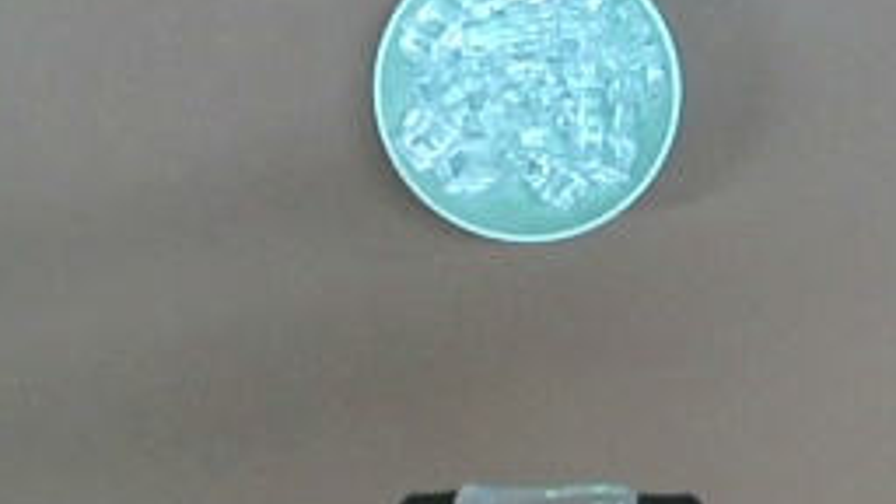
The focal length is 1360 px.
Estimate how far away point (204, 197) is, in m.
0.652
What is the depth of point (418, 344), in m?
0.661
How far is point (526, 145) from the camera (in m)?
0.613
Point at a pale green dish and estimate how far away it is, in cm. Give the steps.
Pixel: (610, 19)
Edge pixels: (376, 89), (680, 89)
Size in pixels = 680 − 376 = 304 px
True size ≈ 13.4 cm
Distance from the camera = focal length × true size / size in pixels = 1360 × 13.4 / 304 = 59.9 cm
